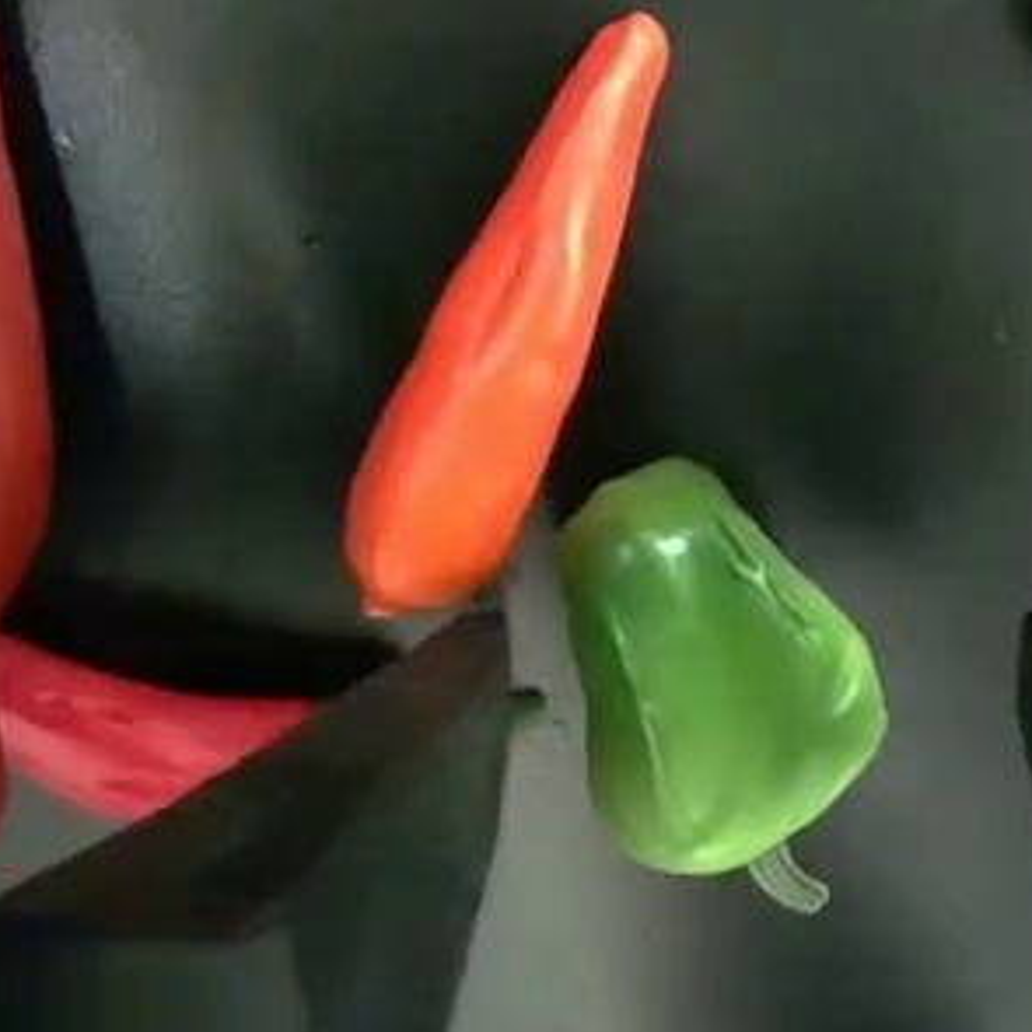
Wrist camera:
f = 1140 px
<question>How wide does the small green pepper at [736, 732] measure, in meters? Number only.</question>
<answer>0.025</answer>
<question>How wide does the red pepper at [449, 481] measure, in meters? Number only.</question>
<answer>0.013</answer>
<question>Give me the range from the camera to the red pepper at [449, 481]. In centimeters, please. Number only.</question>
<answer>9.6</answer>
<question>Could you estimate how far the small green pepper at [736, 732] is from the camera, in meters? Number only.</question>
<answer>0.096</answer>
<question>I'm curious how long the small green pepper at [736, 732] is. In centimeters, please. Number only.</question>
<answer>3.6</answer>
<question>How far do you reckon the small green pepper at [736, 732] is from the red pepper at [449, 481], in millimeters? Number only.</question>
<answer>32</answer>
